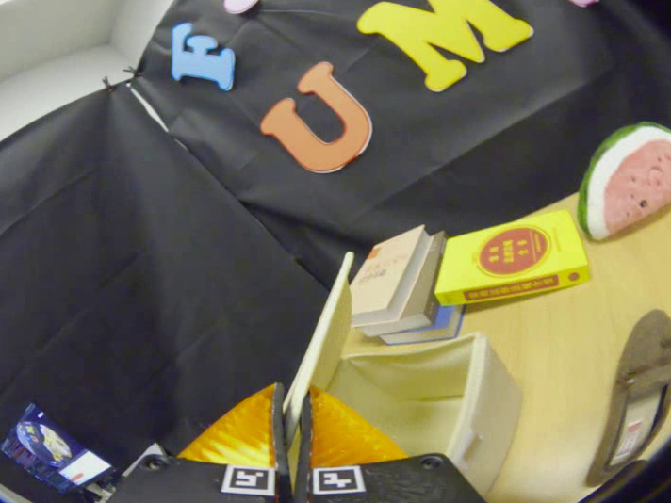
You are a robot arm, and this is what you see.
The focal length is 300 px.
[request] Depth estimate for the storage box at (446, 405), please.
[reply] Its depth is about 0.349 metres.
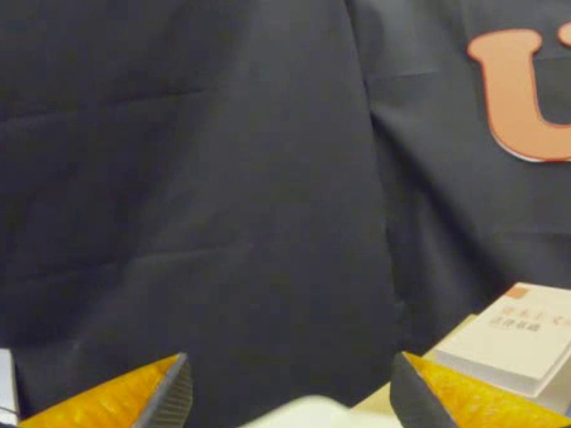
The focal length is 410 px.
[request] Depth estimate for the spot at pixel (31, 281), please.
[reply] Its depth is about 0.716 metres.
